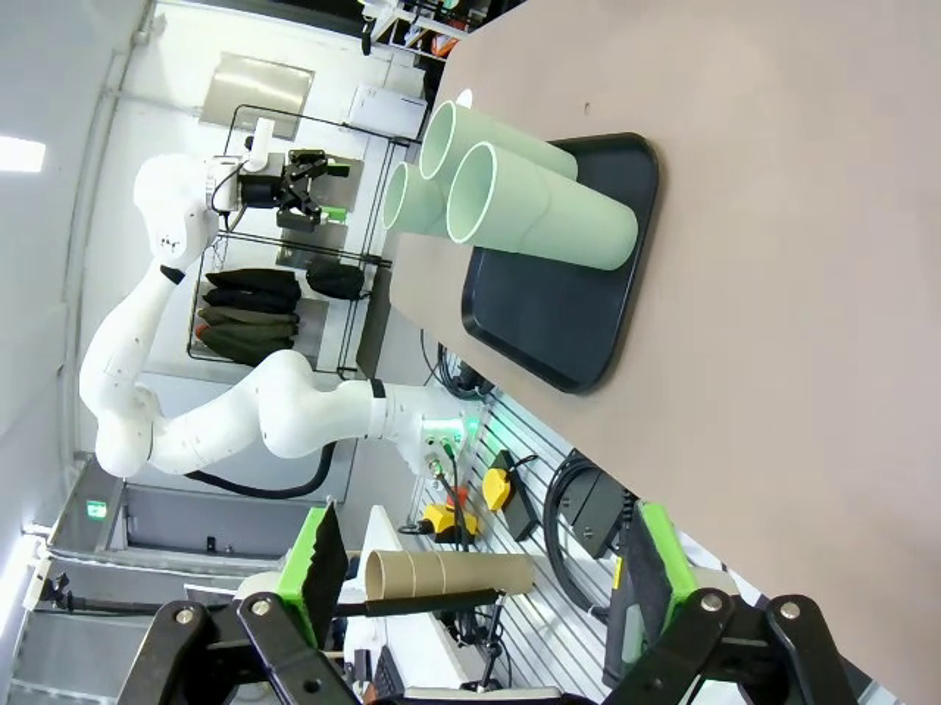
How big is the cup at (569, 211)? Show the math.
Physical size ≈ 17.3 cm
Edges: (451, 188), (637, 225)
Size in the image = √((637 − 451)² + (225 − 188)²) = 190 px
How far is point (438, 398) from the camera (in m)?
1.017
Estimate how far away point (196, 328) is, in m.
3.933
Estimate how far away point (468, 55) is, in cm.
91.6
